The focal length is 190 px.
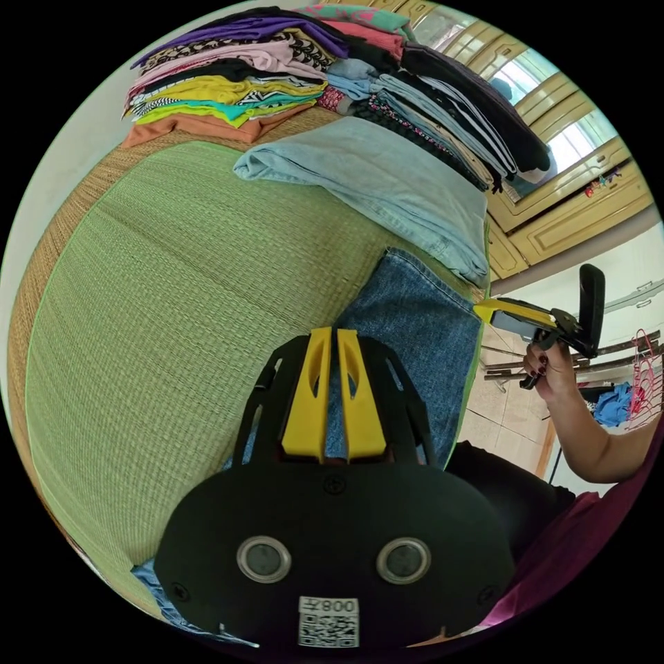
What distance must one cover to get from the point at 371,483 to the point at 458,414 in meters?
0.46

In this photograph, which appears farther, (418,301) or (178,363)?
(418,301)

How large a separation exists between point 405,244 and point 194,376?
571 mm

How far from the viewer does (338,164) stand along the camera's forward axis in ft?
1.14

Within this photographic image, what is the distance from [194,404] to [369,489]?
1.175ft

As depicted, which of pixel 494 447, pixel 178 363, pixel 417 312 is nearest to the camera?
pixel 178 363

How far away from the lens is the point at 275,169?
32.6 cm

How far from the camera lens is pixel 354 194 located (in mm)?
381

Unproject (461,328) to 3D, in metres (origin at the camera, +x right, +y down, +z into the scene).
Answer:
(0.312, -0.026, 0.418)

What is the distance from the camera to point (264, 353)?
1.092 ft

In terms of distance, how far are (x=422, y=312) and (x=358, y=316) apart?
15.5 cm

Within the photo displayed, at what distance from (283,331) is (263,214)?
0.28m

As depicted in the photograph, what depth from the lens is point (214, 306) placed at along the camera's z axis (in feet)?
1.04

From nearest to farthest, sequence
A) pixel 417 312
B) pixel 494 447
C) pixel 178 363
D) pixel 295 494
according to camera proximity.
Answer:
pixel 295 494 → pixel 178 363 → pixel 417 312 → pixel 494 447

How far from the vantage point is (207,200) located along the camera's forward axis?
33.5 centimetres

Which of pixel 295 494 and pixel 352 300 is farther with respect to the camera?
pixel 352 300

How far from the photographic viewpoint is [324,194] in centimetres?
42.7

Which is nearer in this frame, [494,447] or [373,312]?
[373,312]

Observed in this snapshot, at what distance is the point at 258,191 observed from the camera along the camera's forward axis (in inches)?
14.89

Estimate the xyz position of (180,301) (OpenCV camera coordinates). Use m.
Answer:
(-0.292, -0.071, 0.298)

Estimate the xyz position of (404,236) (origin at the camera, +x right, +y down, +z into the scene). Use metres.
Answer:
(0.182, -0.264, 0.448)

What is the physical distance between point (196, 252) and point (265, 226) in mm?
157

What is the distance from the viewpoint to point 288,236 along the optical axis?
0.38 metres
